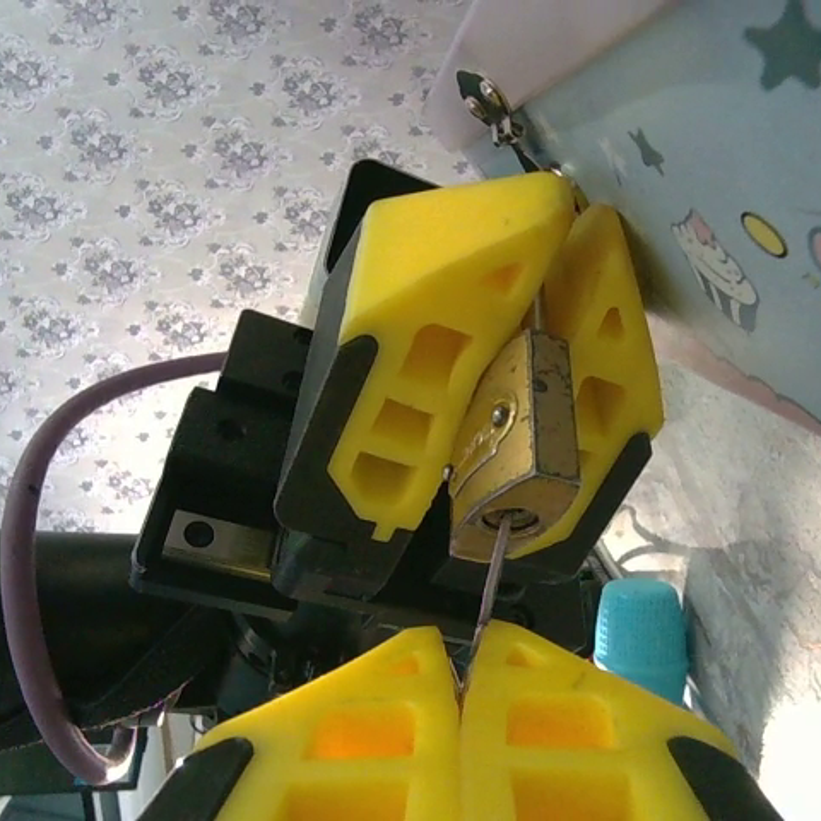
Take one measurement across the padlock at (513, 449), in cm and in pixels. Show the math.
Real size: about 2.8 cm
Edge pixels: (513, 339), (513, 524)
Size in pixels = 524 - 339 = 185 px
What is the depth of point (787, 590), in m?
0.253
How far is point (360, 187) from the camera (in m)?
0.186
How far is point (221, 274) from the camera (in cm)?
65.9
